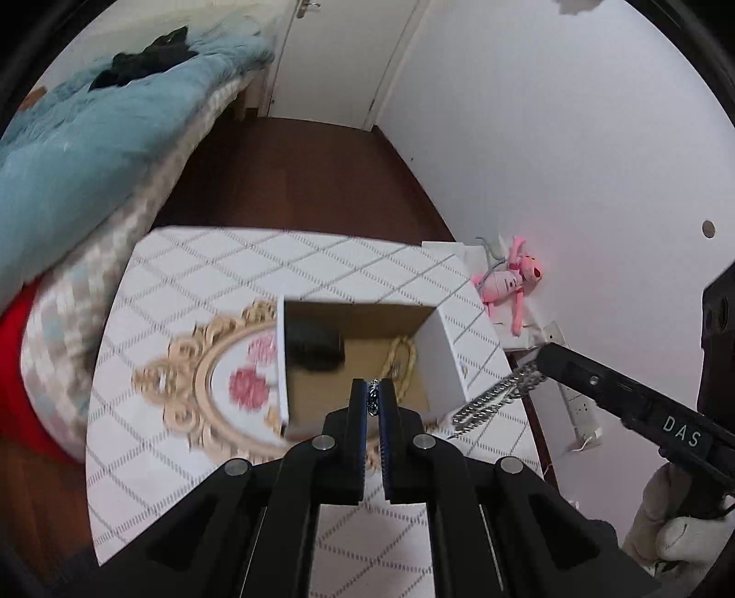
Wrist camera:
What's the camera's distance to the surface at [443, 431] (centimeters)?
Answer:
~30.8 cm
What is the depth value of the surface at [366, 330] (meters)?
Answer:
~0.329 m
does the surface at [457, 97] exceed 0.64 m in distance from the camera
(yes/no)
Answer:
yes
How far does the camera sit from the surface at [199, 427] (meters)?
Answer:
~0.223 m
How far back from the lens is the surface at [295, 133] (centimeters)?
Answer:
~160.2 cm
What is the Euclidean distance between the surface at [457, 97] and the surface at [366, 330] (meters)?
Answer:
~1.412 m
